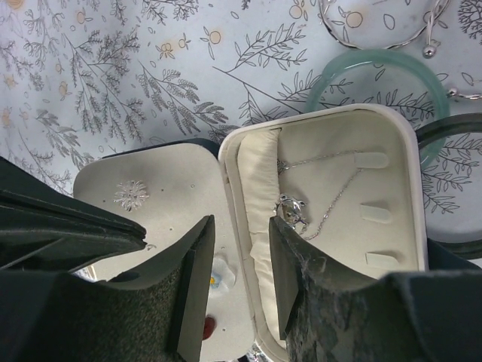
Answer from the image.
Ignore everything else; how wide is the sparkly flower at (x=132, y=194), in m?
0.020 meters
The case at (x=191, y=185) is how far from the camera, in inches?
7.2 inches or so.
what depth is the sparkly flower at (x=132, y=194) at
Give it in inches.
The depth is 7.5 inches.
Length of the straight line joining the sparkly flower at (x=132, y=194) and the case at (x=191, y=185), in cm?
My estimate is 4.0 centimeters.
